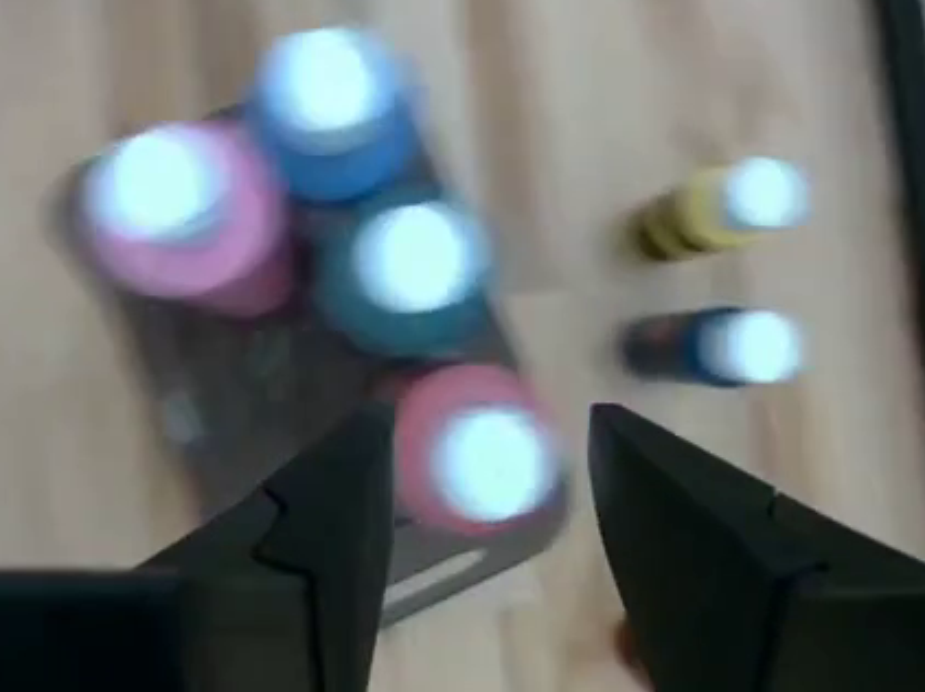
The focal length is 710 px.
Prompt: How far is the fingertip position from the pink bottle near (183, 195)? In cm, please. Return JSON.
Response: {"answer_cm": 10.7}

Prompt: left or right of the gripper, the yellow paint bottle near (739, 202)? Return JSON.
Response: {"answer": "right"}

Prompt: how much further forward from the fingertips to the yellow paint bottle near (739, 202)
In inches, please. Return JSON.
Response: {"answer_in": 6.6}

